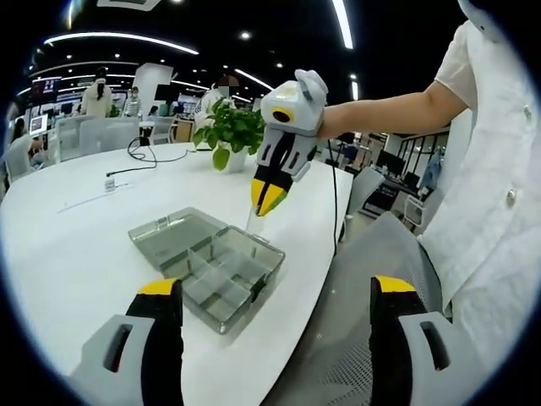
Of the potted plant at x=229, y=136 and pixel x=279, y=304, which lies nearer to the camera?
Pixel x=279, y=304.
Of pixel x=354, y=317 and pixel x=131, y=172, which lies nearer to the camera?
Pixel x=354, y=317.
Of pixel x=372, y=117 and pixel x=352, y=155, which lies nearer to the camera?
Pixel x=372, y=117.
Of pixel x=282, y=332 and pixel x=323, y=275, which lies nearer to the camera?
Pixel x=282, y=332.
